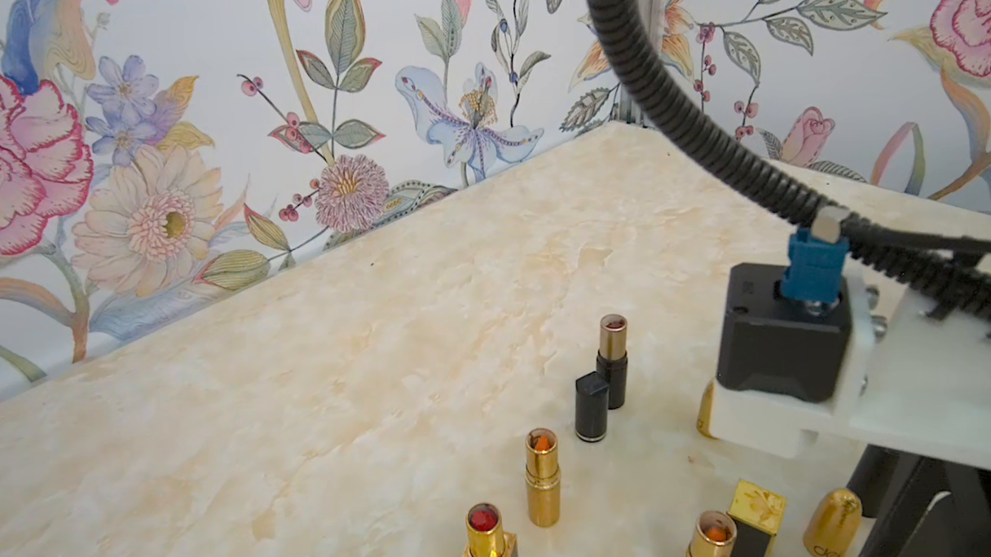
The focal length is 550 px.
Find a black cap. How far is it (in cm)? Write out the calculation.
Location: (590, 386)
Edge pixels: (592, 372), (592, 441)
Span in the image = 441 - 372 = 69 px
True span ~ 4.3 cm
Distance = focal length * true span / span in the image = 550 * 4.3 / 69 = 34.3 cm
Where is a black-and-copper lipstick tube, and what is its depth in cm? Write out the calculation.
Location: (612, 328)
Edge pixels: (611, 313), (611, 409)
Span in the image = 409 - 313 = 96 px
True span ~ 6.2 cm
Distance = focal length * true span / span in the image = 550 * 6.2 / 96 = 35.5 cm
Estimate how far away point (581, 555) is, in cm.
30.1
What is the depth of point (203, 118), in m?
0.492
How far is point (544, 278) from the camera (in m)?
0.508
